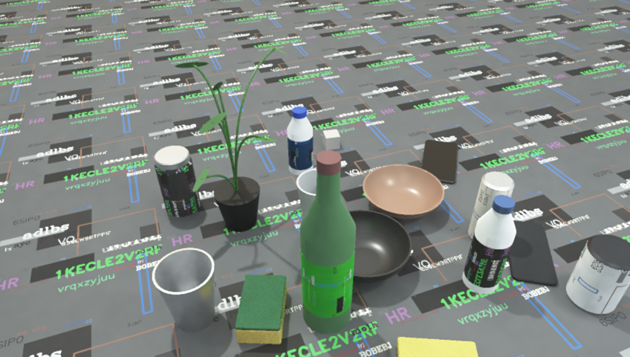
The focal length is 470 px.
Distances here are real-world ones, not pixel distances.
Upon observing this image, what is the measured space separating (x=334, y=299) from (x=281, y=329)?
99mm

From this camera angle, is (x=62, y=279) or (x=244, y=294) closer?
(x=244, y=294)

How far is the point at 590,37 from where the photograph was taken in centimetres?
168.3

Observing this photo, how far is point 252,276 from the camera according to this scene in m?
0.755

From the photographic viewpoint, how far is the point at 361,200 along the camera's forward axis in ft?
3.170

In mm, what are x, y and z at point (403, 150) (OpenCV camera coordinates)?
(209, -66, 1112)

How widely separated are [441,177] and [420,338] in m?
0.427

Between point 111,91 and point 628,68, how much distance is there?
1588 millimetres

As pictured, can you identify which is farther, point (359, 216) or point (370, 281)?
point (359, 216)

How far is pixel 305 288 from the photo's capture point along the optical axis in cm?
67.6

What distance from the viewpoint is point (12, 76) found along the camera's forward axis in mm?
1454

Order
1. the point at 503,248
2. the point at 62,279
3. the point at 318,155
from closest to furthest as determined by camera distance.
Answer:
the point at 318,155, the point at 503,248, the point at 62,279

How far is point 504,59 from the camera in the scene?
1.531 meters

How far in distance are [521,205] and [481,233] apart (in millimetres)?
290

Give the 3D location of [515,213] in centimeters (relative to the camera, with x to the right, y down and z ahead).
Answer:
(40.0, 6.9, 93.1)

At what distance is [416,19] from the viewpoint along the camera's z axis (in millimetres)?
1849

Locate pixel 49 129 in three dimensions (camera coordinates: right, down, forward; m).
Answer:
(-0.683, -0.127, 1.203)

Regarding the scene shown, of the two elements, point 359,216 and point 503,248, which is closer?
point 503,248

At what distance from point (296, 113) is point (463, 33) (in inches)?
41.07

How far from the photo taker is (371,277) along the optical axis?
73.5cm

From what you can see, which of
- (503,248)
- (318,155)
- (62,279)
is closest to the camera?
(318,155)

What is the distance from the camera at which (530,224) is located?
0.892 metres

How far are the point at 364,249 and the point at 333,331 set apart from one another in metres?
0.183
